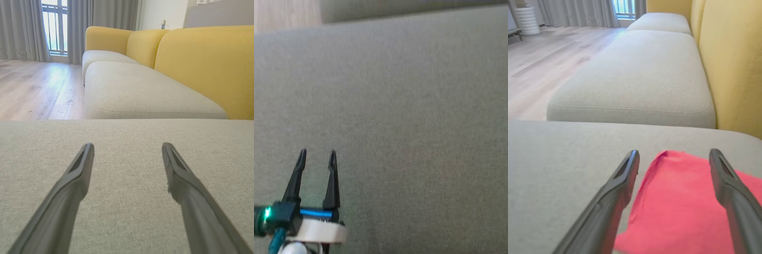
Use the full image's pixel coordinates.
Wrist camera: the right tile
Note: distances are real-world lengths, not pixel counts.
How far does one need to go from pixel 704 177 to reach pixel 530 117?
120.4 cm

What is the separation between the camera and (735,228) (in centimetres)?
5.8

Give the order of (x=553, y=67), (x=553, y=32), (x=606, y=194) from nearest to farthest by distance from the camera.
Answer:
(x=606, y=194)
(x=553, y=67)
(x=553, y=32)

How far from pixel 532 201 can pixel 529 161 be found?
89 mm

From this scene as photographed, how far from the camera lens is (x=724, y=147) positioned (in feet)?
1.095

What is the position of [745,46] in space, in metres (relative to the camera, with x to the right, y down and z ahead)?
(0.262, -0.196, 0.384)

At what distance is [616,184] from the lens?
0.081 meters

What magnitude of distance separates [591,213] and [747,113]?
481mm

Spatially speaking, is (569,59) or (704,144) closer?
(704,144)

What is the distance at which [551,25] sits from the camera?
366.0 cm

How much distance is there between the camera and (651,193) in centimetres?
21.3

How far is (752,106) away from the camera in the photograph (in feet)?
1.331

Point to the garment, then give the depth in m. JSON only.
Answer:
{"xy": [678, 204], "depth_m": 0.185}

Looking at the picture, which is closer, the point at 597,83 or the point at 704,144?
the point at 704,144

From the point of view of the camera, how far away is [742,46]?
0.394 metres

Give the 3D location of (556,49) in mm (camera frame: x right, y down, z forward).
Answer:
(-911, -910, 2338)

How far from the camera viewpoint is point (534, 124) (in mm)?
442

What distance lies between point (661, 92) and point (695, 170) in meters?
0.394
